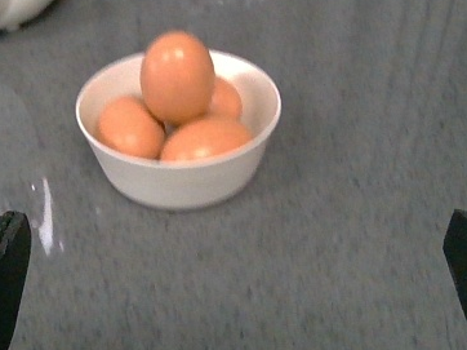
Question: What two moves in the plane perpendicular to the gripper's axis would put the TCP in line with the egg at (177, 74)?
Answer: 1.2 cm to the left, 5.1 cm down

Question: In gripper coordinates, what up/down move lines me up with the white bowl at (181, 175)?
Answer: 8.9 cm down

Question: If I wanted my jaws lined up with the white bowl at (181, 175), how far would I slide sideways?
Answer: 1.0 cm to the left

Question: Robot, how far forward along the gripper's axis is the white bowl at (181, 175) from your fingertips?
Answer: Approx. 13.5 cm

